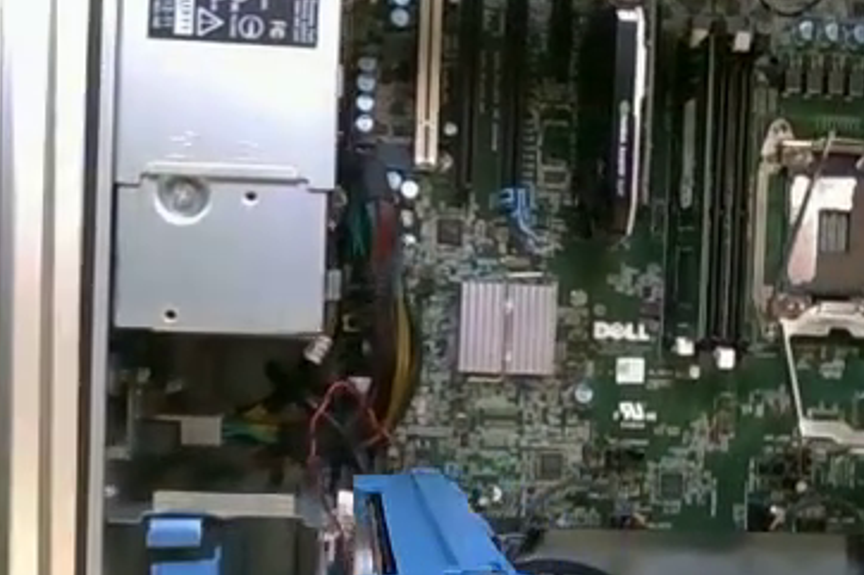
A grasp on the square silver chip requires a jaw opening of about 4.3 cm.
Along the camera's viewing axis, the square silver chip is 42.8 cm out.
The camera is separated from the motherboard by 43.4 cm.
